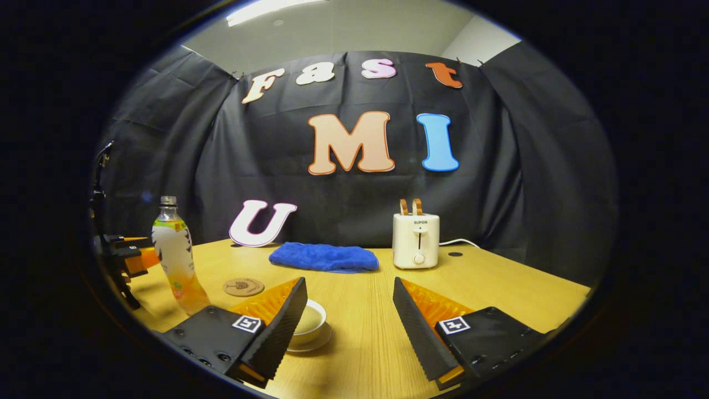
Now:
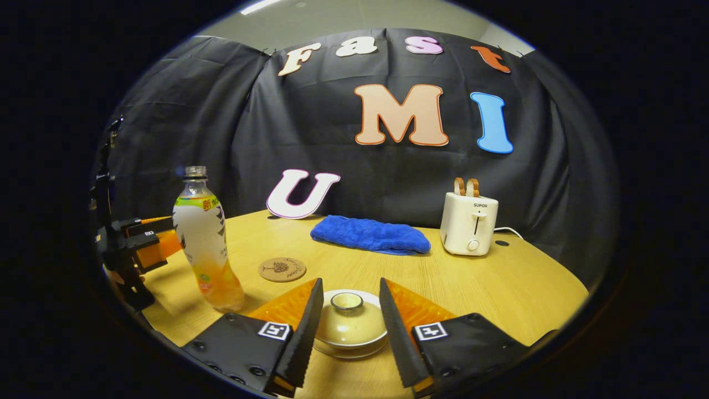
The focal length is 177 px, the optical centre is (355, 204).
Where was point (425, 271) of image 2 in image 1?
[373, 286]
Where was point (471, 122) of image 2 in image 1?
[416, 144]
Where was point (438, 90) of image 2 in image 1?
[386, 116]
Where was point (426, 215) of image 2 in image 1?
[379, 236]
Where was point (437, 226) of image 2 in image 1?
[390, 245]
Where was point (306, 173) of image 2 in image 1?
[265, 203]
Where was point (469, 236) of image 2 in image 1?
[415, 251]
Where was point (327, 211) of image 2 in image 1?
[285, 239]
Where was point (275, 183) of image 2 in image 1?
[236, 213]
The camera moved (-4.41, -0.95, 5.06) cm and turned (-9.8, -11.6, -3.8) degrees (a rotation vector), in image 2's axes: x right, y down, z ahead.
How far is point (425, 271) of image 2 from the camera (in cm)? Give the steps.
Same point in image 1: (373, 286)
Lens distortion: too large to triangulate
Depth by eye ≈ 33.4 cm
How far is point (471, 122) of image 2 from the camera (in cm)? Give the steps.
Same point in image 1: (416, 144)
Lens distortion: too large to triangulate
Depth by eye ≈ 54.1 cm
